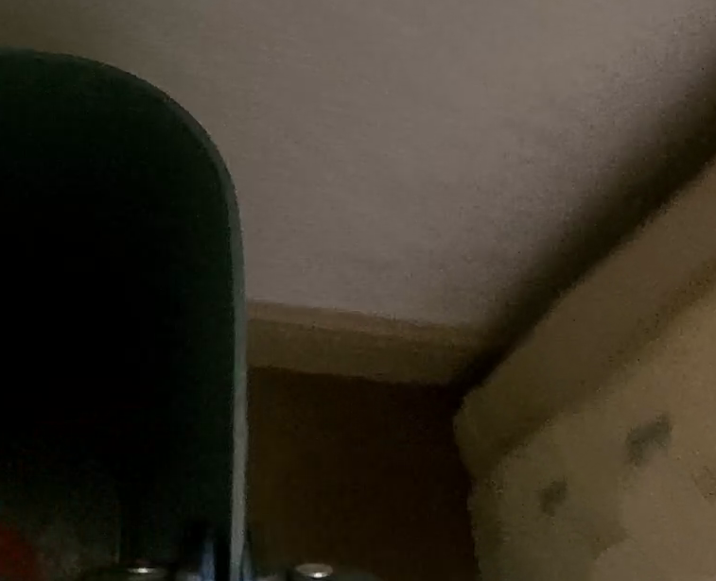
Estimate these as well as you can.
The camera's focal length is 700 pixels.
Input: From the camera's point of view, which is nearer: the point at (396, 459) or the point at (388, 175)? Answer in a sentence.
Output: Of the point at (396, 459) and the point at (388, 175), the camera is closer to the point at (388, 175).
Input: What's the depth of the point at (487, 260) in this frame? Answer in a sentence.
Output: Along the camera's viewing axis, the point at (487, 260) is 41 cm out.
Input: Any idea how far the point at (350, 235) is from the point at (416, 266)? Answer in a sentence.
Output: The direct distance between the point at (350, 235) and the point at (416, 266) works out to 5 cm.
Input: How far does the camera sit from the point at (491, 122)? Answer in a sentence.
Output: The photo places the point at (491, 122) at a depth of 31 cm.
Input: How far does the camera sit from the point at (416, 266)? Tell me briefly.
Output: The depth of the point at (416, 266) is 41 cm.
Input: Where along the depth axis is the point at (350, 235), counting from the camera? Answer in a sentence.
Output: Seen from the camera, the point at (350, 235) lies at a depth of 39 cm.
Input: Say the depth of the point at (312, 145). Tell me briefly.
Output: The depth at the point at (312, 145) is 32 cm.
